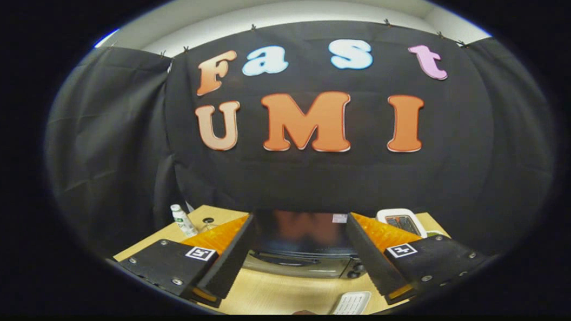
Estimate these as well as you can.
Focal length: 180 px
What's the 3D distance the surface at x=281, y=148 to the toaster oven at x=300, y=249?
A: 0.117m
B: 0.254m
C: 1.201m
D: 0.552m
D
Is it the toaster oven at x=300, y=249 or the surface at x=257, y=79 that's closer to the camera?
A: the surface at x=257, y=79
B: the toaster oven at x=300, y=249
B
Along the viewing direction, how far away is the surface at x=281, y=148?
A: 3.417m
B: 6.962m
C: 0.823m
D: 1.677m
C
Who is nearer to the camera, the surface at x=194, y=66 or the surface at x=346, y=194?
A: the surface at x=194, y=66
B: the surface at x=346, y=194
B
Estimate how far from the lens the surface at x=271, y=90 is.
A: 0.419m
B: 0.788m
B
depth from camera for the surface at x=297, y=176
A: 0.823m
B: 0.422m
A
